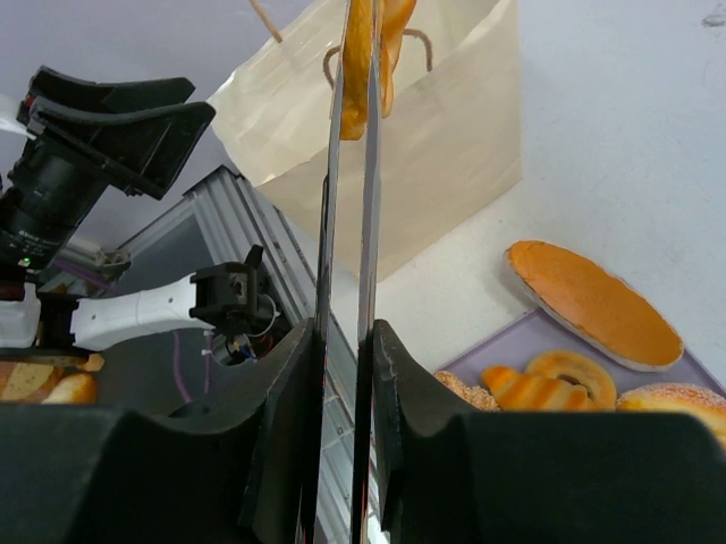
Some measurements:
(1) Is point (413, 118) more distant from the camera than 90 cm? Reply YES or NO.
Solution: NO
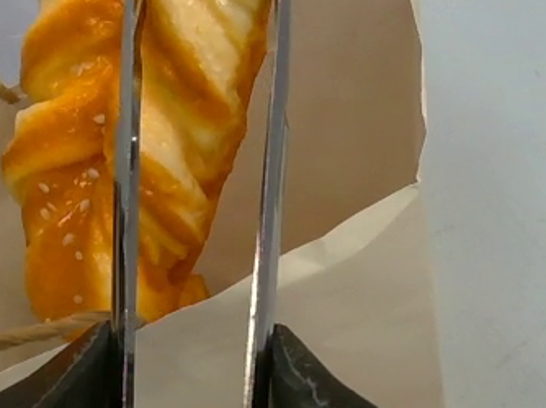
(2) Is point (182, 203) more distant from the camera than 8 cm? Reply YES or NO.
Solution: YES
